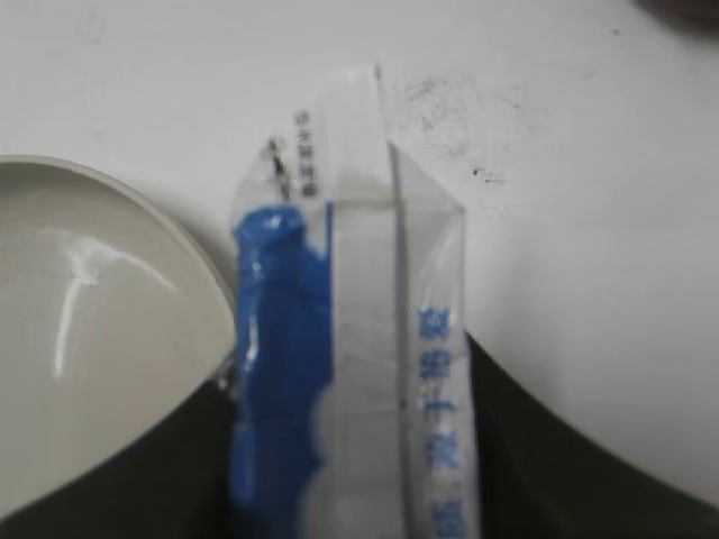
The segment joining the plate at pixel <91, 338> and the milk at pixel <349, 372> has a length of 0.171 m.
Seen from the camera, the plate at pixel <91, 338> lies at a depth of 0.210 m.
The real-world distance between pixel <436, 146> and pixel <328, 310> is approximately 0.124 m.
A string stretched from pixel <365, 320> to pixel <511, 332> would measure 0.108 m.
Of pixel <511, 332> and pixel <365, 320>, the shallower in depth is pixel <365, 320>.
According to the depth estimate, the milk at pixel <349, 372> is 0.072 m from the camera.
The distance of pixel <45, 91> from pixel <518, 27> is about 0.196 m.
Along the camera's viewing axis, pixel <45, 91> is 0.239 m out.
